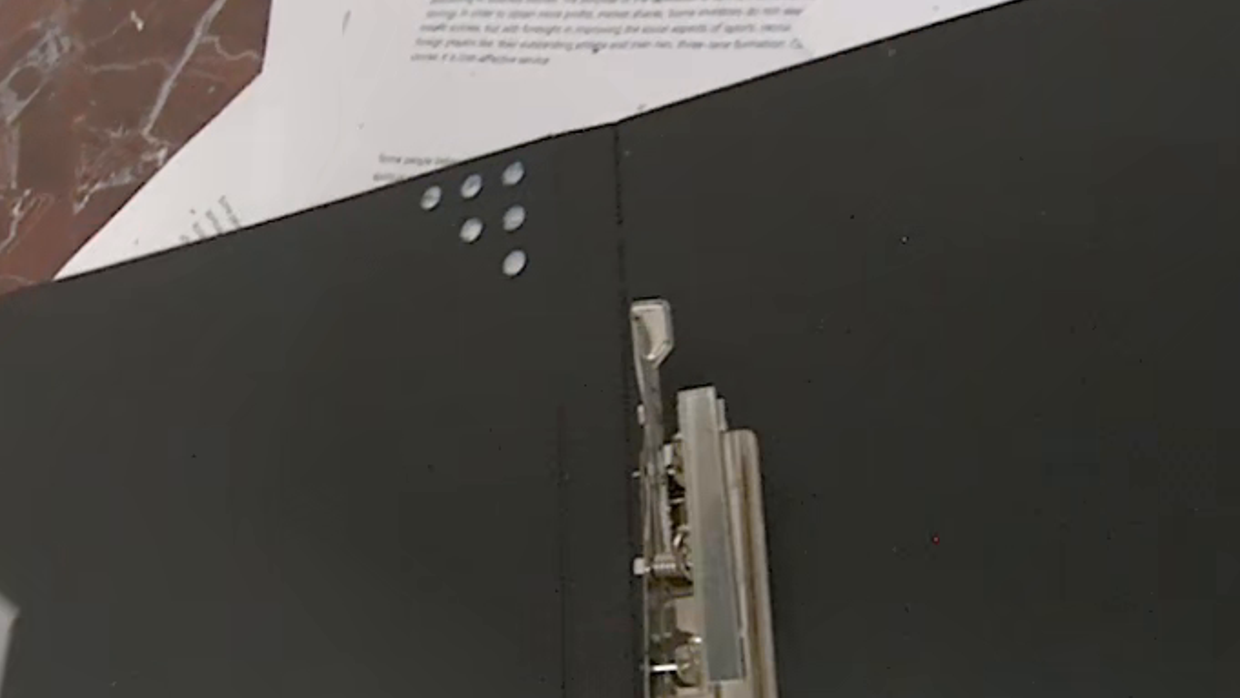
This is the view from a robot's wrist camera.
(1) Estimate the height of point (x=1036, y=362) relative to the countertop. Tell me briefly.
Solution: It's 0.0 cm up.
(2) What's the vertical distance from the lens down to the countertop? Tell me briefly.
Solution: The camera is at 29.5 cm.
